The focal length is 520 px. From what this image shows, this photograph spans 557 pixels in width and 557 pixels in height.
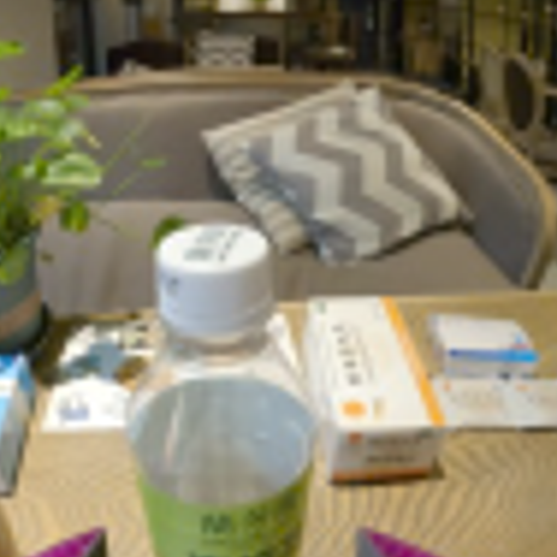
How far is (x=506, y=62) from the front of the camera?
255.2 centimetres

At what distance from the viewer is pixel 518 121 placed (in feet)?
8.678

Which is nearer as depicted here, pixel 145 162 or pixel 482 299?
pixel 482 299

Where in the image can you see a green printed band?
(228, 506)

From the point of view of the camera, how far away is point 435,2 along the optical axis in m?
5.411

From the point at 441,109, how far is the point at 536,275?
542mm

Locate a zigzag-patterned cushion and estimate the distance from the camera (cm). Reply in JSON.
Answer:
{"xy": [340, 168], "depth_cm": 114.3}

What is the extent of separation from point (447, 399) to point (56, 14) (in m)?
3.772

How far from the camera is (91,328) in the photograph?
1.562 feet

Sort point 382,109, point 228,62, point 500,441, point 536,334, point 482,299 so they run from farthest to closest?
1. point 228,62
2. point 382,109
3. point 482,299
4. point 536,334
5. point 500,441

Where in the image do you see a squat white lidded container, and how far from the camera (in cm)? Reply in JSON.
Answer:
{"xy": [210, 281], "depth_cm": 12.2}

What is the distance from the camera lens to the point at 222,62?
355.3 centimetres

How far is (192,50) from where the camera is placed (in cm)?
362.7

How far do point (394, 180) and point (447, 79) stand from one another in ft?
18.137

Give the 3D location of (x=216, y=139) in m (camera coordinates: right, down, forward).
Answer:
(-0.151, -0.354, 1.268)

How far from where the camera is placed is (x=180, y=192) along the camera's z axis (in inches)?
53.57

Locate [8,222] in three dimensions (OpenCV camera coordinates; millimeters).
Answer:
(-217, -51, 380)

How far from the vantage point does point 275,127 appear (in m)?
1.238

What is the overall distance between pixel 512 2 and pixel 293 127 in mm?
6028

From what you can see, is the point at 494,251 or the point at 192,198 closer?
the point at 494,251
